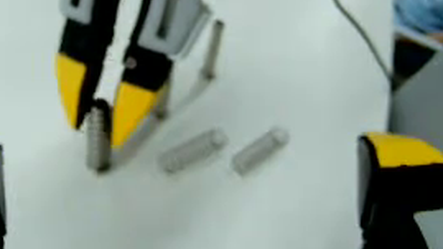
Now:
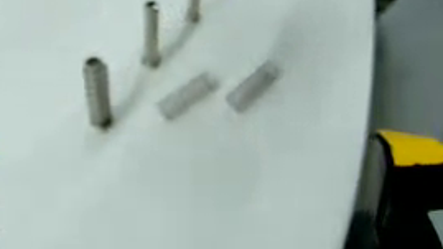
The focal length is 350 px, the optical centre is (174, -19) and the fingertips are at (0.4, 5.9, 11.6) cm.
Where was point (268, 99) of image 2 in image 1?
[274, 164]
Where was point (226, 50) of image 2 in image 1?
[236, 111]
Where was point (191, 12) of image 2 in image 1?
[206, 69]
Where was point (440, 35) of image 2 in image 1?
out of view
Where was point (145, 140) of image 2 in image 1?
[144, 193]
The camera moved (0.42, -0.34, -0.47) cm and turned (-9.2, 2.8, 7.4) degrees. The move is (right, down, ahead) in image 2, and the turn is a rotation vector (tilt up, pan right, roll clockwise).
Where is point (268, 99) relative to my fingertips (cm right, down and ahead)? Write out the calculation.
Match in image 1: (274, 164)
Lens distortion: too large to triangulate
Depth by eye ~ 25.5 cm
Right of the camera ~ 7.3 cm
Down from the camera ~ 9.2 cm
From the fingertips = (right, down, depth) - fingertips = (7.3, 9.2, 25.5) - (0.4, 5.9, 11.6) = (6.9, 3.3, 13.9) cm
Would closing now pinch that exact spot? no
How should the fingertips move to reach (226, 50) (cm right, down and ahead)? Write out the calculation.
Match in image 1: (236, 111)
Lens distortion: small
With the camera's turn undone = (236, 111) rotated by (9.2, -2.8, -7.4) degrees = (228, 42)
Shift in y = 42 - 50 = -8 px, too small to triangulate
Depth by eye ~ 30.6 cm
Right of the camera = (x - centre x) * depth / focal length = (226 - 174) * 30.6 / 350 = 4.5 cm
Down from the camera = (y - centre y) * depth / focal length = (50 - (-19)) * 30.6 / 350 = 6.0 cm
From the fingertips = (right, down, depth) - fingertips = (4.5, 6.0, 30.6) - (0.4, 5.9, 11.6) = (4.1, 0.1, 19.0) cm
Would closing now pinch that exact spot? no
